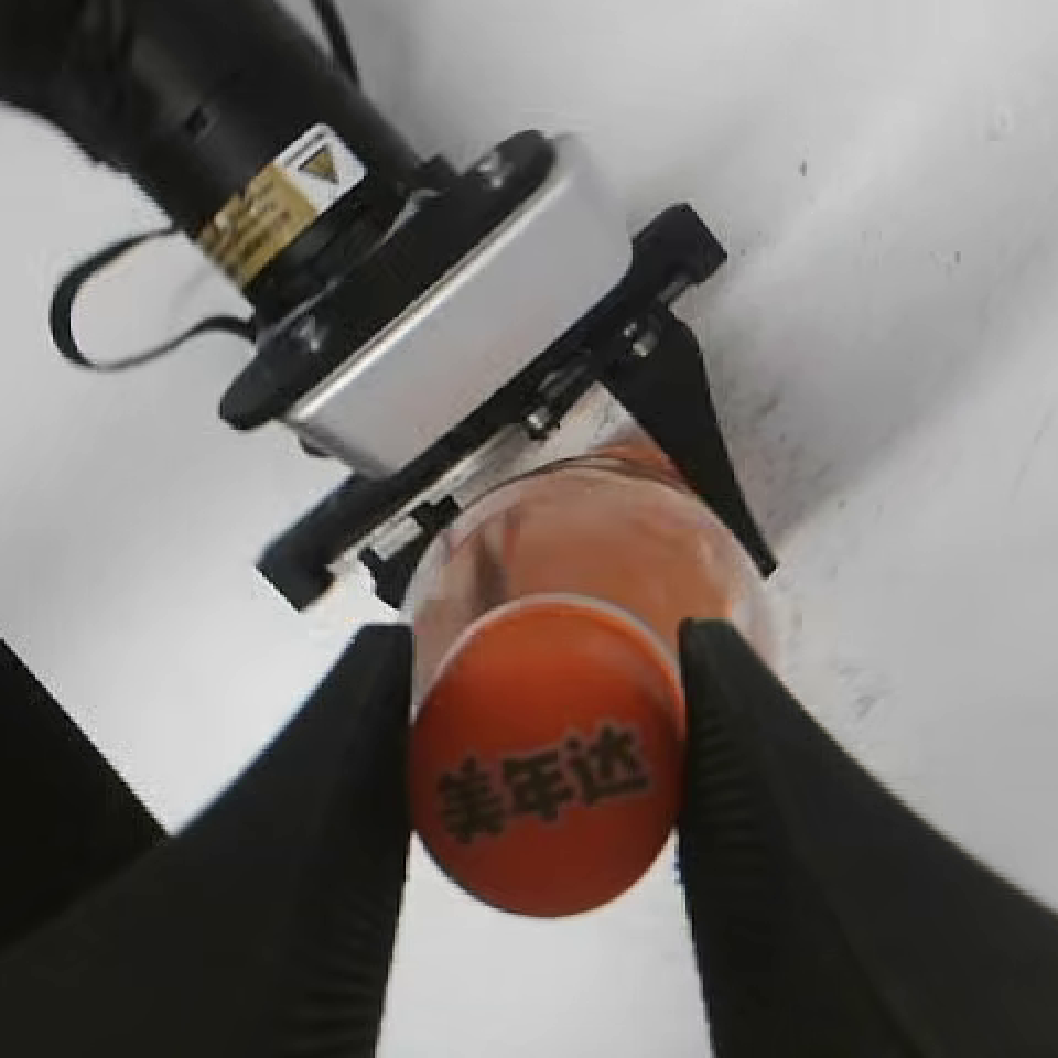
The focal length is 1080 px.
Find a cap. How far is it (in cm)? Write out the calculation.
Position in the image: (543, 785)
Edge pixels: (538, 915), (553, 596)
Size in pixels = sqrt((553 - 538)^2 + (915 - 596)^2) = 319 px
Real size ≈ 3.0 cm
Depth = focal length * real size / size in pixels = 1080 * 3.0 / 319 = 10.2 cm
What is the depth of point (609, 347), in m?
0.255
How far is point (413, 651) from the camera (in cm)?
12.0
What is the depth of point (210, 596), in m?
0.359
